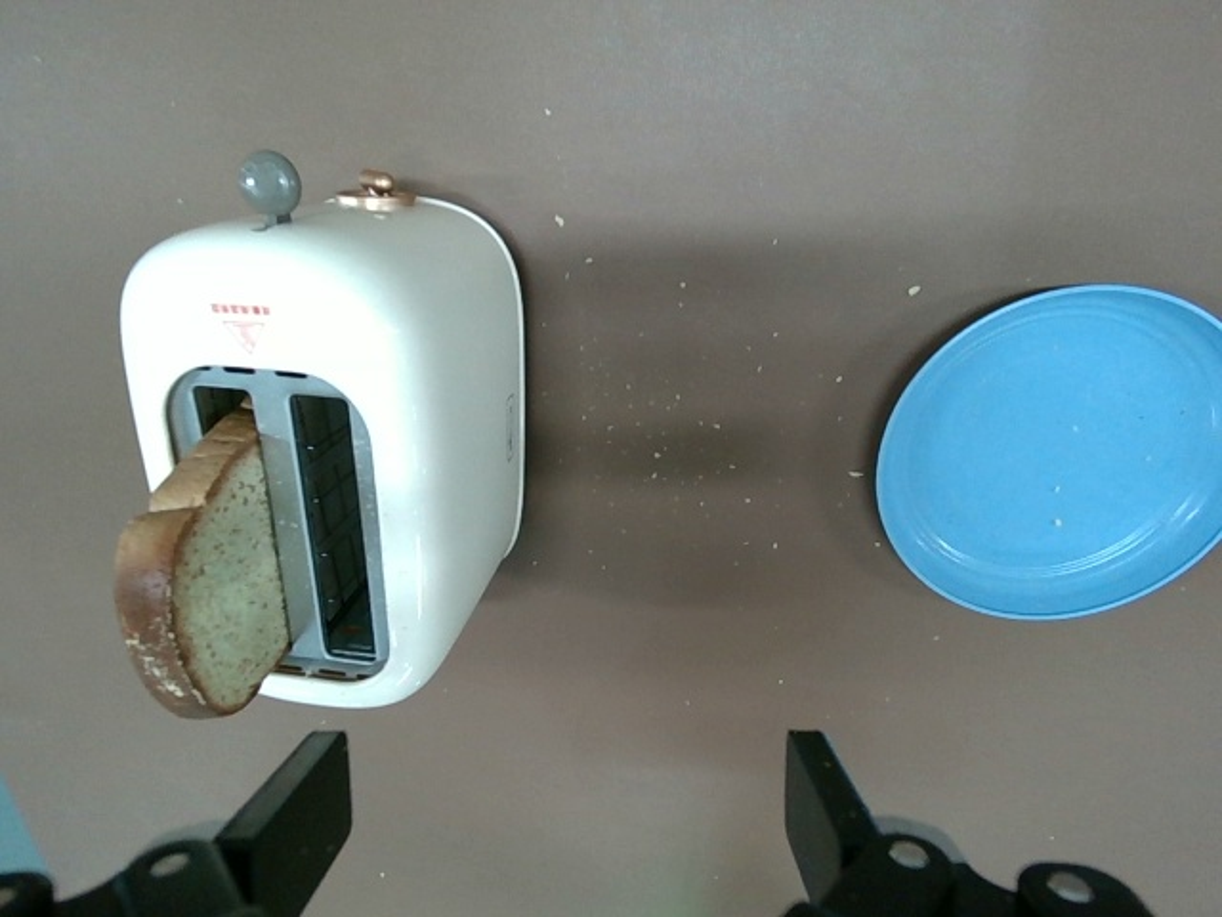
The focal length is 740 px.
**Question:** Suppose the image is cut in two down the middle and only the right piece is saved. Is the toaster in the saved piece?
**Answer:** no

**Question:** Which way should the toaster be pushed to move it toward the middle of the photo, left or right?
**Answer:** right

